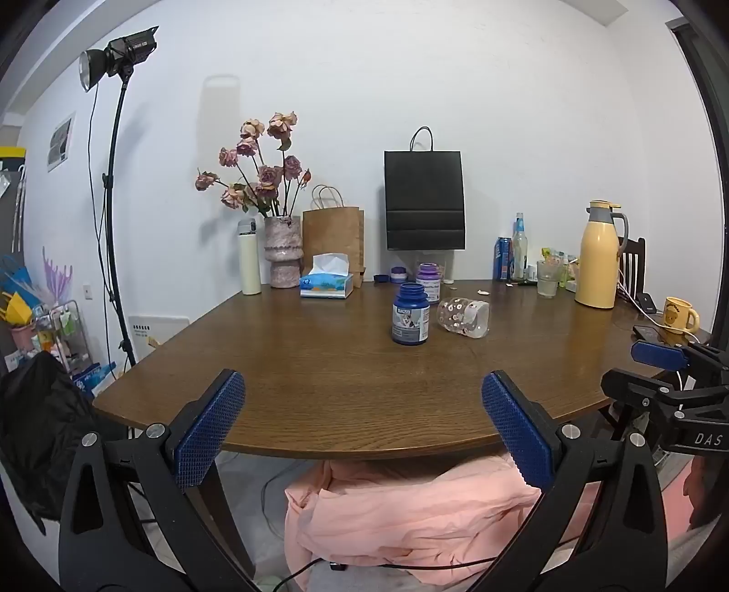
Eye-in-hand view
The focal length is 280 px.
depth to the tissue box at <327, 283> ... 30.1 in
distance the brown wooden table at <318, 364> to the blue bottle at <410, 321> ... 6.4 in
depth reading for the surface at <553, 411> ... 10.0 in
